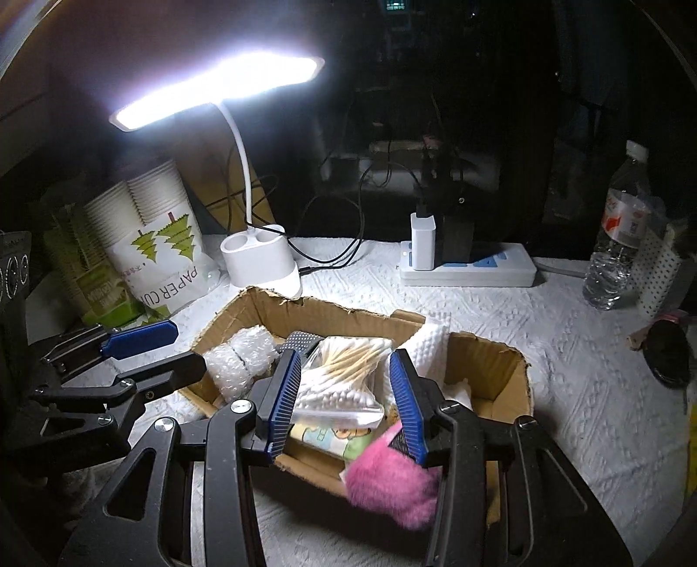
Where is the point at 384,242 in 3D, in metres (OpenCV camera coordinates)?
(0.061, -0.066, 0.412)

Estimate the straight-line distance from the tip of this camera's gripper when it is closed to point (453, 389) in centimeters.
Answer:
12.3

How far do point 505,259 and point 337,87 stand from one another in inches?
13.00

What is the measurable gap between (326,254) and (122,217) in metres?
0.30

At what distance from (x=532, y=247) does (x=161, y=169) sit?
1.859ft

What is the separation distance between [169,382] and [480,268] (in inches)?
13.24

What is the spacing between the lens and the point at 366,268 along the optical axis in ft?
1.24

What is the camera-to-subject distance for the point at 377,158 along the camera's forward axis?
1.142 ft

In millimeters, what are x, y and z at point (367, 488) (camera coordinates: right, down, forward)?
(10, 95, 99)

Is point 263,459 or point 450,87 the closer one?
point 263,459

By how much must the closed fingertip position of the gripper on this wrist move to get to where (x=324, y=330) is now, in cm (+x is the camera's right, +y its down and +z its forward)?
(-2.0, 0.6, 11.8)

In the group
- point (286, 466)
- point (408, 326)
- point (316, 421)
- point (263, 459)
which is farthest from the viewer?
point (408, 326)

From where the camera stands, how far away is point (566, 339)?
0.742ft

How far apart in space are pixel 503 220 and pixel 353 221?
9.86 inches

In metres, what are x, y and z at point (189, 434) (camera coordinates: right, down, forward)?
(-0.049, 0.047, 0.065)

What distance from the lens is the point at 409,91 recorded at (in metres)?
0.29

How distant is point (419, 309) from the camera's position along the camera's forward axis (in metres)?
0.30

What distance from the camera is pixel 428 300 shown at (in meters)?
0.31

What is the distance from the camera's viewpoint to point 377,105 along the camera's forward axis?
0.31 metres

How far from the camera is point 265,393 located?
88 millimetres

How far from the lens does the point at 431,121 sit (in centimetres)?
31.1

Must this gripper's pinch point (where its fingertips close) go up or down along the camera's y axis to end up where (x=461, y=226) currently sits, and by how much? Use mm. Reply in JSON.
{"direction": "up", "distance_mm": 105}

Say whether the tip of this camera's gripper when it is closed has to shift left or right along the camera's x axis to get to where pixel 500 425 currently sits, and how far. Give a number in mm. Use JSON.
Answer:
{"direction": "right", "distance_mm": 47}

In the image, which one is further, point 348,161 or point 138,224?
point 348,161

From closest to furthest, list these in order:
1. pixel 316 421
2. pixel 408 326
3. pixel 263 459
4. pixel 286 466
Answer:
pixel 263 459, pixel 286 466, pixel 316 421, pixel 408 326

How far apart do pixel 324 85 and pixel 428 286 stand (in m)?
0.31

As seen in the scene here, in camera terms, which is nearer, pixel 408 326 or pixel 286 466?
pixel 286 466
